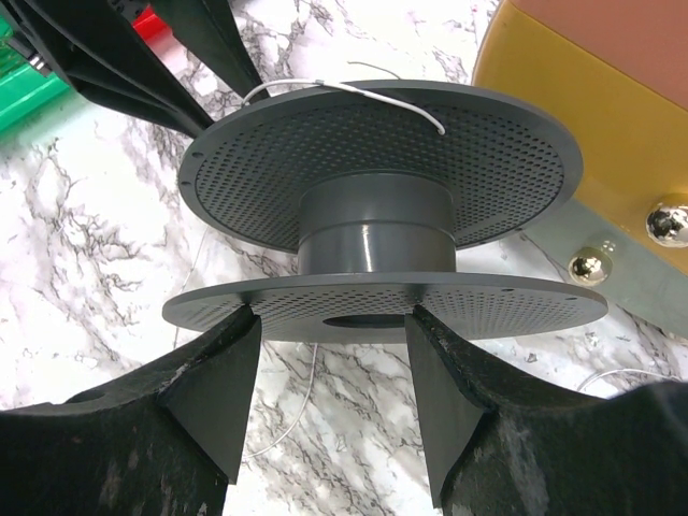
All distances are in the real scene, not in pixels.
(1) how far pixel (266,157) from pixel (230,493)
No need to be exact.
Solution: In the real scene, pixel (266,157) and pixel (230,493) are separated by 24 cm, point to point.
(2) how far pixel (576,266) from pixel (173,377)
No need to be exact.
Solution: In the real scene, pixel (576,266) and pixel (173,377) are separated by 24 cm, point to point.
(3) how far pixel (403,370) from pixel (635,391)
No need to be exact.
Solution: In the real scene, pixel (403,370) and pixel (635,391) are separated by 28 cm, point to point.
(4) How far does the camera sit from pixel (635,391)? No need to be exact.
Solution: Looking through the camera, pixel (635,391) is about 3 cm away.
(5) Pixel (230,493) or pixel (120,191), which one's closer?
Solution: Out of pixel (120,191) and pixel (230,493), closest to the camera is pixel (230,493).
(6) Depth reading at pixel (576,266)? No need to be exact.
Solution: The camera's distance to pixel (576,266) comes out to 25 cm.
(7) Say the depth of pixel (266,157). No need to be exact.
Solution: Pixel (266,157) has a depth from the camera of 16 cm.
